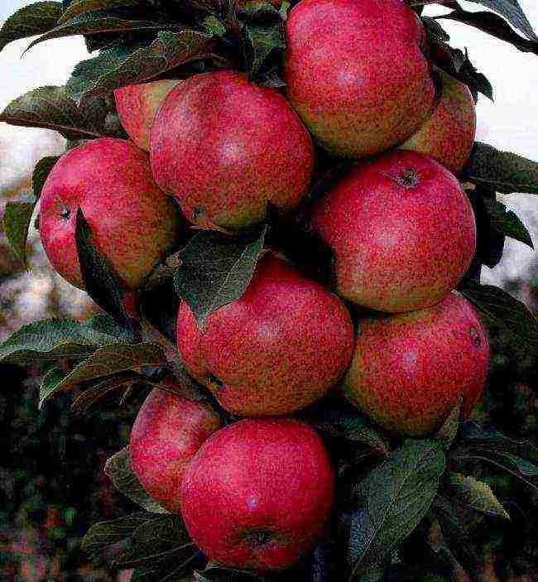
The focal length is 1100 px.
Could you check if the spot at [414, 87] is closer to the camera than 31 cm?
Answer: No
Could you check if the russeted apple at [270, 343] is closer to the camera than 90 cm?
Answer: Yes
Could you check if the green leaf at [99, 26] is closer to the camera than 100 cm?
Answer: Yes
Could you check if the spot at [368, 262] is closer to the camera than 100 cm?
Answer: Yes
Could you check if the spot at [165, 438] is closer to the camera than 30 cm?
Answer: No
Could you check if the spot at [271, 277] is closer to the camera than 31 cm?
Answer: No
